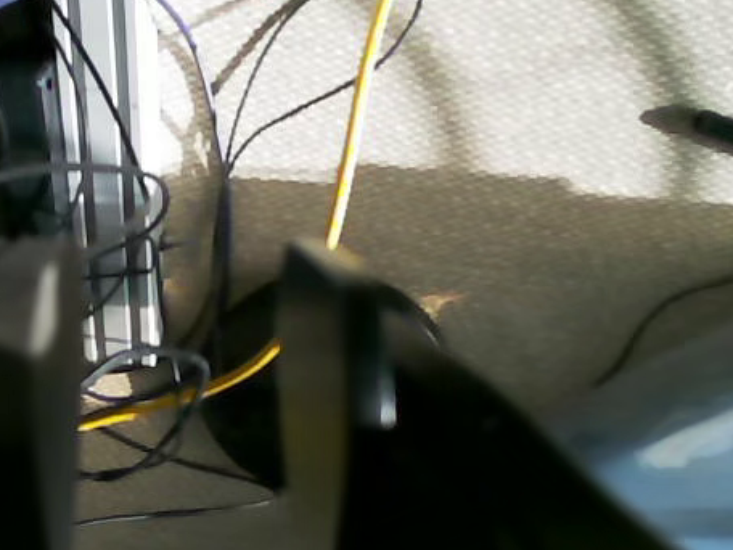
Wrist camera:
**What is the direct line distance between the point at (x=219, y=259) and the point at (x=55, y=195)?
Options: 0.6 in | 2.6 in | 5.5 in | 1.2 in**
5.5 in

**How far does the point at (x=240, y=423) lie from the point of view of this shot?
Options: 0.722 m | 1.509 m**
0.722 m

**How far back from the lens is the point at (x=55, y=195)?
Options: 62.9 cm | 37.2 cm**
62.9 cm

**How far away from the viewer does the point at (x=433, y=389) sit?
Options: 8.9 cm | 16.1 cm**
8.9 cm

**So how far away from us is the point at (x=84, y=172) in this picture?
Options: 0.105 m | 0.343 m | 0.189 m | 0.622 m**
0.622 m

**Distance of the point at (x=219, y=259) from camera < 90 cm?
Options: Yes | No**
Yes

